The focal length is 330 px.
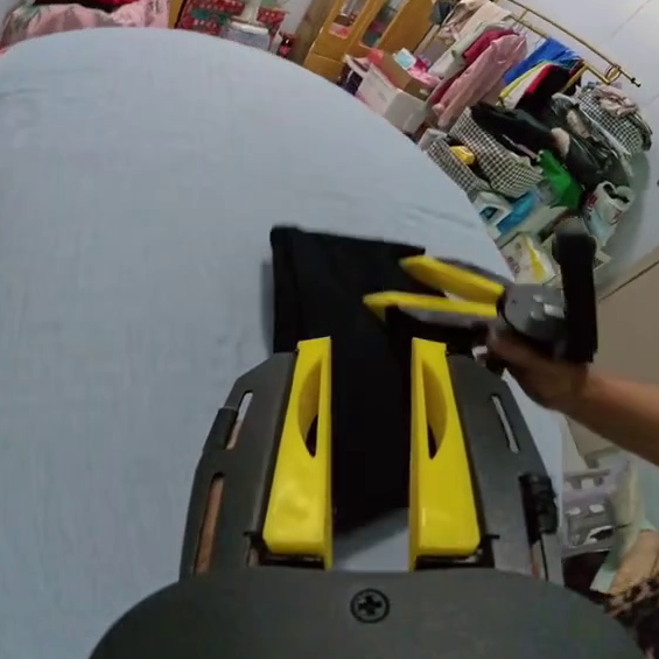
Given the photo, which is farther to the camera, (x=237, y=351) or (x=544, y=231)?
(x=544, y=231)

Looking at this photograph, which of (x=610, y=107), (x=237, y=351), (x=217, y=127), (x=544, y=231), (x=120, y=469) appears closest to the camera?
(x=120, y=469)

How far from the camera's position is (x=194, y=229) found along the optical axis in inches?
12.17

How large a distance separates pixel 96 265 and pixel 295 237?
0.190m

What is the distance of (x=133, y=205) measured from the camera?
0.953ft

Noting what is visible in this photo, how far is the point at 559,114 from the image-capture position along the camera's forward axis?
1.260m

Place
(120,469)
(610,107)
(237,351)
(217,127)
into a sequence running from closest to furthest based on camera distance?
(120,469)
(237,351)
(217,127)
(610,107)

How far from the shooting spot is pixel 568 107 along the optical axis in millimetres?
1203

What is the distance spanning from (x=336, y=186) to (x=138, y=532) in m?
0.455

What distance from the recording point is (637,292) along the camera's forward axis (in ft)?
4.647

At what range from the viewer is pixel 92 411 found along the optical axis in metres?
0.198

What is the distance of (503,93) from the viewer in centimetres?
137.6

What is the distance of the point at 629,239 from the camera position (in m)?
1.422

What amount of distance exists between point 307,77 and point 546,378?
2.548ft

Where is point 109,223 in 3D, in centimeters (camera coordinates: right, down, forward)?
(-21.2, -10.2, 26.9)

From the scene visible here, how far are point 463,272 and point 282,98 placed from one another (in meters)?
0.478

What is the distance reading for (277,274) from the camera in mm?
303

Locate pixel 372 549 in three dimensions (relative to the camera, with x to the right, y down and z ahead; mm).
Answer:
(33, 188, 240)

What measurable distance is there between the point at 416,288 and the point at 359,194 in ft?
0.616

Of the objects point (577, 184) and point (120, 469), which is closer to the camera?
point (120, 469)

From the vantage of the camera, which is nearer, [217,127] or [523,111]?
[217,127]

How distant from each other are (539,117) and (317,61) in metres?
2.050

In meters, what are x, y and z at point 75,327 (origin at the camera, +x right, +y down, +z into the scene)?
(-0.200, -0.005, 0.217)
